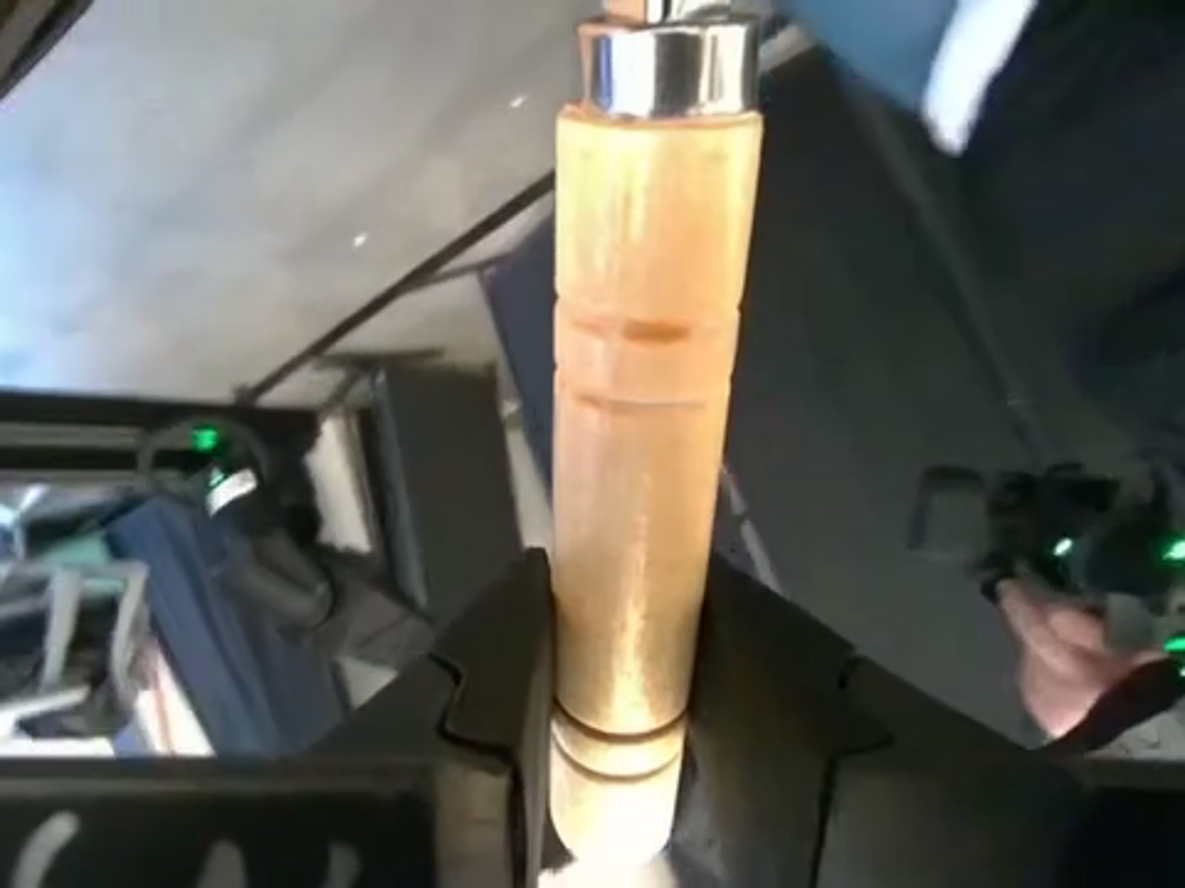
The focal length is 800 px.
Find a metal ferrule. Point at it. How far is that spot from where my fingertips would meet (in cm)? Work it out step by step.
Where the fingertips would meet: pixel (613, 591), depth ≈ 11.0 cm
Metal ferrule: pixel (672, 70), depth ≈ 6.3 cm
Ahead = object depth - fingertip depth = 6.3 - 11.0 = -4.7 cm
Right of the fingertips ≈ 0.0 cm
Down from the fingertips ≈ -4.9 cm
Straight-line distance = √(ahead² + right² + down²) = √((-4.7)² + 0.0² + (-4.9)²) = 6.8 cm
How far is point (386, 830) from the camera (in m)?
0.035
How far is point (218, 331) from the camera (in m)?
2.149
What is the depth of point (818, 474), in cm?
170.2
